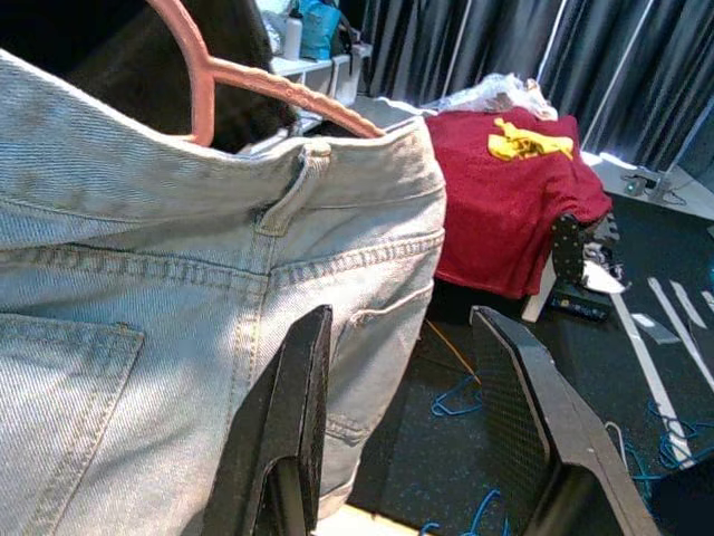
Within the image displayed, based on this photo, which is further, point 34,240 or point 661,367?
point 661,367

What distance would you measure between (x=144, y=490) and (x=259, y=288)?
0.09m

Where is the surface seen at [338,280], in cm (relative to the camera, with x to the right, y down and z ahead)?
(-0.8, 0.9, 20.7)

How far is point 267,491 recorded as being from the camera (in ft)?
0.22

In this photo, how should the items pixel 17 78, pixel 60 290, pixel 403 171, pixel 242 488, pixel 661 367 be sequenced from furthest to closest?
pixel 661 367
pixel 403 171
pixel 60 290
pixel 17 78
pixel 242 488

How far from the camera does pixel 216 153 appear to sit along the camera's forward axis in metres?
0.14

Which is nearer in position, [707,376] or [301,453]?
[301,453]

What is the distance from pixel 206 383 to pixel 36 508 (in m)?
0.06

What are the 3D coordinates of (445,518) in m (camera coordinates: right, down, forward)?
(0.157, 0.453, 0.784)

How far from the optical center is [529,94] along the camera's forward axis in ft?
4.67

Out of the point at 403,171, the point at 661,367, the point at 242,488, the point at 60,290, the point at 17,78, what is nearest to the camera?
the point at 242,488

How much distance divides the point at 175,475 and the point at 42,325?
7.6cm

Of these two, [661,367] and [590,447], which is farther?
[661,367]

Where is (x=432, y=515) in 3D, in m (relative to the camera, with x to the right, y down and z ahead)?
(0.133, 0.448, 0.786)

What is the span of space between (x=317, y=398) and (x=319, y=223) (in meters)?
0.12

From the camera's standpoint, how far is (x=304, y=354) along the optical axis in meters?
0.09

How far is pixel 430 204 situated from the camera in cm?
23.1

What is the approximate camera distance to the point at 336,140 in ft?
0.56

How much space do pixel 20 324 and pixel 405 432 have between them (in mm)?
872

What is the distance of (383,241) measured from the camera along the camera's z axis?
21.9cm

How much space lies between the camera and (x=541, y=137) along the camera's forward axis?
1.19 meters

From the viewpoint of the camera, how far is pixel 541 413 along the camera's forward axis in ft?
0.25

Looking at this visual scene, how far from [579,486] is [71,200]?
129 mm
